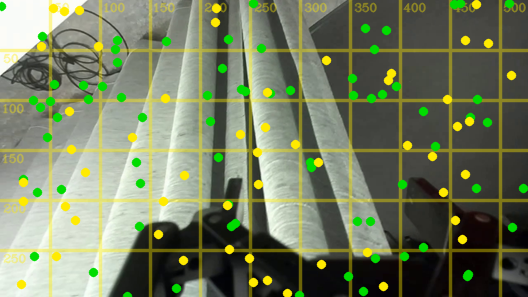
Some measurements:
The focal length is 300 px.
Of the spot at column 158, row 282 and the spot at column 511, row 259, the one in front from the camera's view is the spot at column 158, row 282.
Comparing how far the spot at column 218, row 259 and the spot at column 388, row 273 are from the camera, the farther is the spot at column 218, row 259.
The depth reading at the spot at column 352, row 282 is 0.086 m.
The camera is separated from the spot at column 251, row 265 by 0.088 m.
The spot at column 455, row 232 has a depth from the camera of 0.102 m.
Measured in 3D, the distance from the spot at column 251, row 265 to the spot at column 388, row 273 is 0.041 m.
